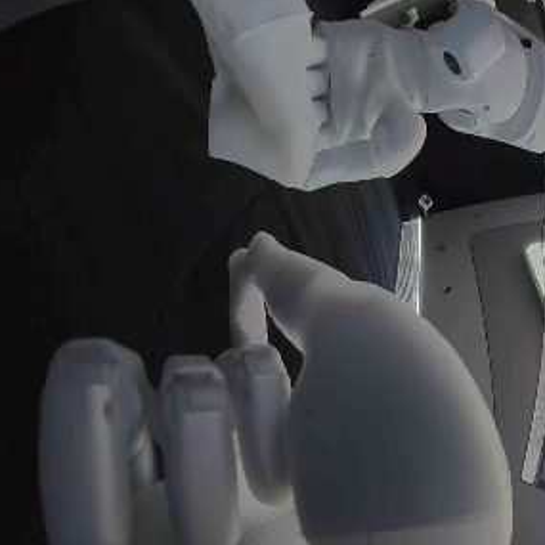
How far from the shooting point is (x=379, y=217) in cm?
199.7

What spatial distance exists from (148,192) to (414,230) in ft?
8.977

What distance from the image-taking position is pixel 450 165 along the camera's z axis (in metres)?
2.246

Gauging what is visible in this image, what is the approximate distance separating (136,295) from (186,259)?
0.140 metres

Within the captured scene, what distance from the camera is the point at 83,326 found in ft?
1.214

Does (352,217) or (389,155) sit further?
(352,217)

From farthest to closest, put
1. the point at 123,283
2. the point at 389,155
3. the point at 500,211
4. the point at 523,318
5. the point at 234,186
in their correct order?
1. the point at 500,211
2. the point at 523,318
3. the point at 234,186
4. the point at 123,283
5. the point at 389,155

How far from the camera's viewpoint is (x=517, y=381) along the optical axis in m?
0.929

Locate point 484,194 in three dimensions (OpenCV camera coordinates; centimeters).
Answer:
(217.0, -76.6, 211.1)

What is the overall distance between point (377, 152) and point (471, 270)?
6.997ft

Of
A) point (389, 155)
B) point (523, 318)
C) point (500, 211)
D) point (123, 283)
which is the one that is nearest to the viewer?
point (389, 155)

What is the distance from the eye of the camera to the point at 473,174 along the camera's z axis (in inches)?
83.63

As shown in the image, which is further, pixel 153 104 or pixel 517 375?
pixel 517 375

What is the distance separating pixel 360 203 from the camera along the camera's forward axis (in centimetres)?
165.3

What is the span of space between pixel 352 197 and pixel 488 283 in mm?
1156

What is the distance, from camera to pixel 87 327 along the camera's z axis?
0.375 metres

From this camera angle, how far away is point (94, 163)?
0.426 meters

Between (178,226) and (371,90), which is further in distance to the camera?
(178,226)

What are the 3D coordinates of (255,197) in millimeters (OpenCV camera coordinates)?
(-55, -189, 811)

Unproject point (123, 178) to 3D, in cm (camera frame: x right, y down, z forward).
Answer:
(-30.1, -16.1, 47.4)

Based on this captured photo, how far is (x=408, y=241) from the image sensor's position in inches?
96.45

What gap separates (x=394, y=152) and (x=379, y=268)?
175.2 cm

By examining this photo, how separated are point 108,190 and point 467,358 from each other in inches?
69.67
